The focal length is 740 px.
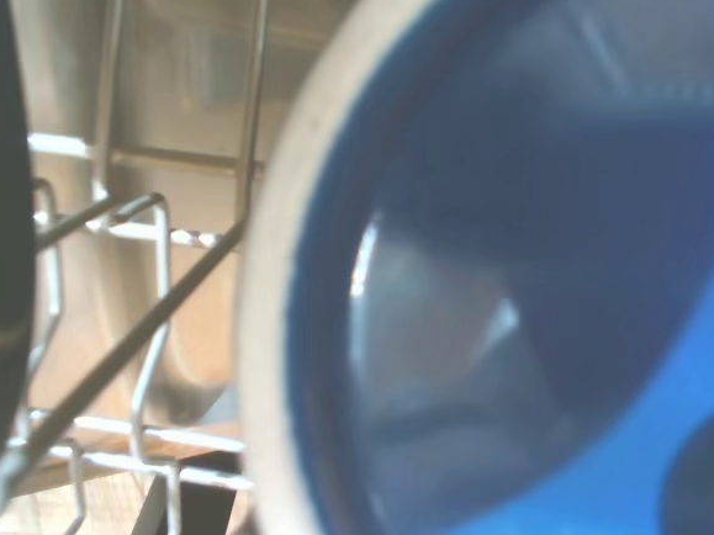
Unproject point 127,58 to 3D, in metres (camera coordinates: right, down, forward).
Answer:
(-0.068, -0.062, 0.223)

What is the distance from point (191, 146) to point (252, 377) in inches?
6.81

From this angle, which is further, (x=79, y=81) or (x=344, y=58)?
(x=79, y=81)

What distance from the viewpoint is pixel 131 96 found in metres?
0.227

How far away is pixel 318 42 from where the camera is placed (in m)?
0.210

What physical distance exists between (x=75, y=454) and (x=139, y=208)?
0.093 metres

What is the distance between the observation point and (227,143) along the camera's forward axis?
0.228m

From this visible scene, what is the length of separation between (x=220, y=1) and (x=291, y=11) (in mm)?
22

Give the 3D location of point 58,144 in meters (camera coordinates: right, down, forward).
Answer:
(-0.072, -0.030, 0.182)

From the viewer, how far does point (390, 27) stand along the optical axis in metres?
0.065

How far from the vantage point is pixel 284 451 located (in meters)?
0.069

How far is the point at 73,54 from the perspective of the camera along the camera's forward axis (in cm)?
23.0

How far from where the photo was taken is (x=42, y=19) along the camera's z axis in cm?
22.6

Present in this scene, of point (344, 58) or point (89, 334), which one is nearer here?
point (344, 58)

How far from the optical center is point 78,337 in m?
0.268

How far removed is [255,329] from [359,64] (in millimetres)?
26

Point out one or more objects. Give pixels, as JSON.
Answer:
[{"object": "blue mug", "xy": [497, 303]}]
